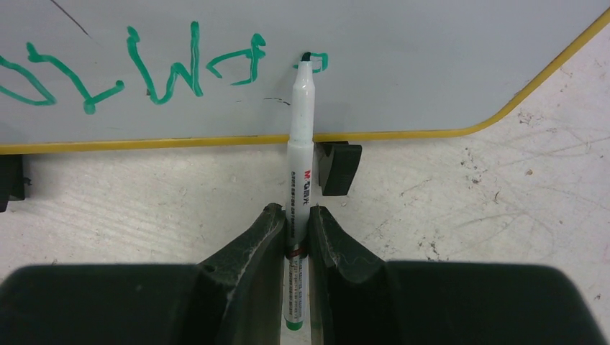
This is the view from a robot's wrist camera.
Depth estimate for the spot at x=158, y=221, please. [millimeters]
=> 156 millimeters from the camera.
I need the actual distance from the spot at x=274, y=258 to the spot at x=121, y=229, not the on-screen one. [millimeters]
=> ~104 millimeters
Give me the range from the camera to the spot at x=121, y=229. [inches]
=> The depth is 6.0 inches.
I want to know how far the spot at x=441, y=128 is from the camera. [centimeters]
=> Maybe 15.5 centimeters.
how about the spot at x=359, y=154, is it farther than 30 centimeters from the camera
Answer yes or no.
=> no
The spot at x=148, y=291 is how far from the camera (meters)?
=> 0.030 meters from the camera.
